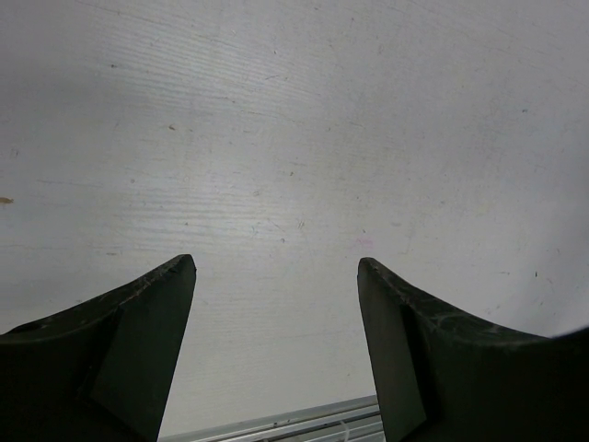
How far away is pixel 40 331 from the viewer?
2.84 inches

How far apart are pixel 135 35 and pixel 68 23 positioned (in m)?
0.034

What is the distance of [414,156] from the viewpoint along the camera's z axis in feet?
1.071

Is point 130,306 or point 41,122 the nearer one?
point 130,306

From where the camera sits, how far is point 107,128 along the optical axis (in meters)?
0.220

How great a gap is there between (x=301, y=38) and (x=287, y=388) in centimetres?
31.1

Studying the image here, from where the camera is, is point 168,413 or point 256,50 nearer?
point 256,50

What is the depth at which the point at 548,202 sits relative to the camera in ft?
1.438

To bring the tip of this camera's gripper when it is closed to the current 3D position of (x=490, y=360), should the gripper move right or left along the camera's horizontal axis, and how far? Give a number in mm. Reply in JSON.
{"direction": "right", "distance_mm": 34}

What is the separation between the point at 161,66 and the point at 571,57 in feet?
1.337

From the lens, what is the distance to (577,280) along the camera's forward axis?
0.535m

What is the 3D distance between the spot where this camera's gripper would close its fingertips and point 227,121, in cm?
13.7

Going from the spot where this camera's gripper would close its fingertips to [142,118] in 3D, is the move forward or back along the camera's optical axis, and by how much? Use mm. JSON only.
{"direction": "forward", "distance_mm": 76}

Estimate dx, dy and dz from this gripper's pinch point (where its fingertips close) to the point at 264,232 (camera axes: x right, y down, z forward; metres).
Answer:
(-0.013, -0.010, 0.139)

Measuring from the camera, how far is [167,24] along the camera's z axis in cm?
21.5

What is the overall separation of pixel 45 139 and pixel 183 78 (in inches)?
3.50

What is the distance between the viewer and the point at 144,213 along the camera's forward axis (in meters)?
0.245

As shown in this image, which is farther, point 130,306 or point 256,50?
point 256,50

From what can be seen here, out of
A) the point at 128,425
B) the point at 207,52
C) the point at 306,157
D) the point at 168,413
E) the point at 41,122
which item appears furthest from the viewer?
the point at 168,413

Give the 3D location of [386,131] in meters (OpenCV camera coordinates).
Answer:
(0.083, -0.079, 0.305)

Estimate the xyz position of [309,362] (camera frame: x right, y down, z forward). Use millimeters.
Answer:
(22, 137, 357)

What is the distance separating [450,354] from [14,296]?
0.264 metres

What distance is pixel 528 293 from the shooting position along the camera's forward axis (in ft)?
1.607

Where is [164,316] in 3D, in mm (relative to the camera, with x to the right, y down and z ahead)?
(-40, 29, 116)

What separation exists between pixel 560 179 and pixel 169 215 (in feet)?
1.491

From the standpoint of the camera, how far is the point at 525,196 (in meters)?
0.415

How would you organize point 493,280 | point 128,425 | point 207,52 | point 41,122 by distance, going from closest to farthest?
point 128,425 < point 41,122 < point 207,52 < point 493,280
